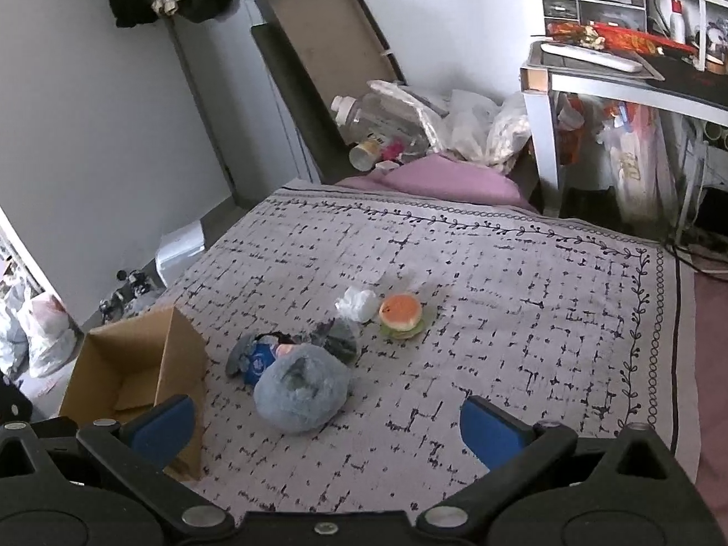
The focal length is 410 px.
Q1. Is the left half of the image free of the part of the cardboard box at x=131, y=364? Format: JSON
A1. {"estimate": "no"}

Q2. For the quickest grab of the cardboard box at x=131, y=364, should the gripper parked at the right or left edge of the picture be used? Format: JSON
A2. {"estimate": "left"}

